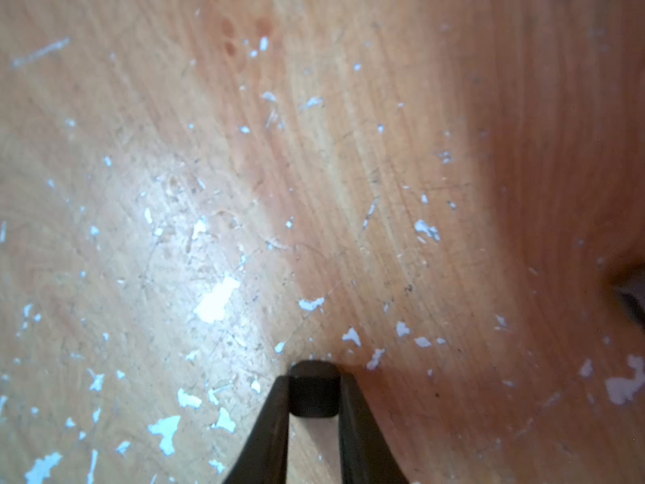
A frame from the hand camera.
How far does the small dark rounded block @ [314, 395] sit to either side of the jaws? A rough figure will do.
1 millimetre left
